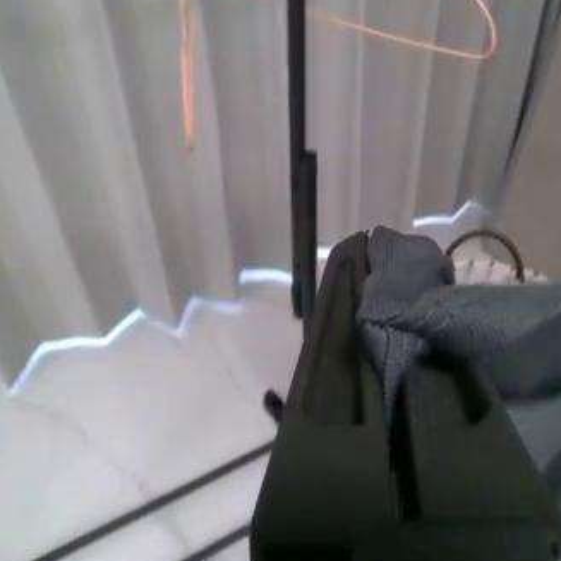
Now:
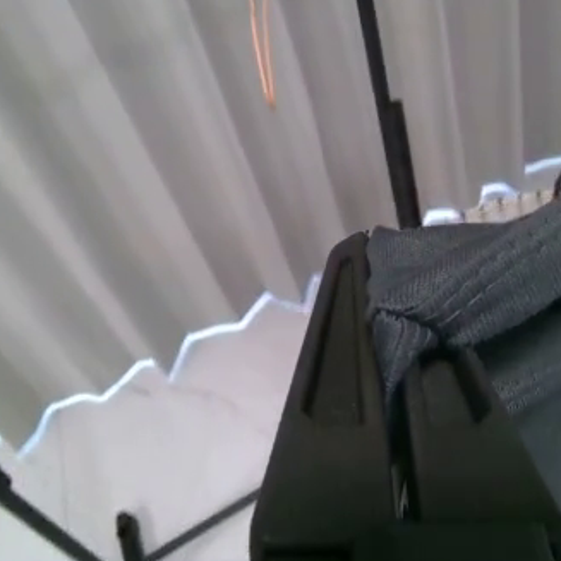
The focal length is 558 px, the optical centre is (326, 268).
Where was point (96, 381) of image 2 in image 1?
out of view
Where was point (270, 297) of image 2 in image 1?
[141, 315]
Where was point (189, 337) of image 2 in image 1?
[43, 347]
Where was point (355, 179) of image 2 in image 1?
[251, 206]
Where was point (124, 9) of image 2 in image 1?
out of view
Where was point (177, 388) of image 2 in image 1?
[19, 403]
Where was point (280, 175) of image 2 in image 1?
[173, 190]
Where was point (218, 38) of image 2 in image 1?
[130, 37]
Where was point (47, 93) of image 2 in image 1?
out of view
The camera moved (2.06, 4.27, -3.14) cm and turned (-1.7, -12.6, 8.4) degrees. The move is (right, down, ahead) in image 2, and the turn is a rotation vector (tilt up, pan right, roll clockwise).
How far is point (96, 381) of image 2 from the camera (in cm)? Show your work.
In image 1: out of view, so can't triangulate
Estimated depth ≈ 149.2 cm
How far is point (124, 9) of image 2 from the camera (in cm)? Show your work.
In image 1: out of view, so can't triangulate
Estimated depth ≈ 109.6 cm
